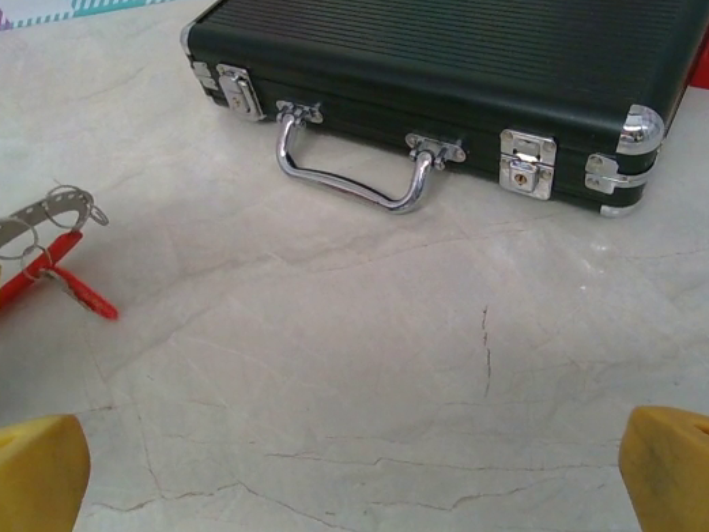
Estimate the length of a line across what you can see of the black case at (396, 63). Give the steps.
Real size: about 29.6 cm
Edge pixels: (189, 63), (696, 63)
Size in the image = 696 - 189 = 507 px
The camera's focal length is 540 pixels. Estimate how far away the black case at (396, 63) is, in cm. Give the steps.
Distance from the camera = focal length * real size / size in the image = 540 * 29.6 / 507 = 31.5 cm
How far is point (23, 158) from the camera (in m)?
0.421
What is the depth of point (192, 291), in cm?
30.1
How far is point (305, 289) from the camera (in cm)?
28.6
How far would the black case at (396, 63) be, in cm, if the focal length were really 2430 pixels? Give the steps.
Distance from the camera = focal length * real size / size in the image = 2430 * 29.6 / 507 = 141.9 cm
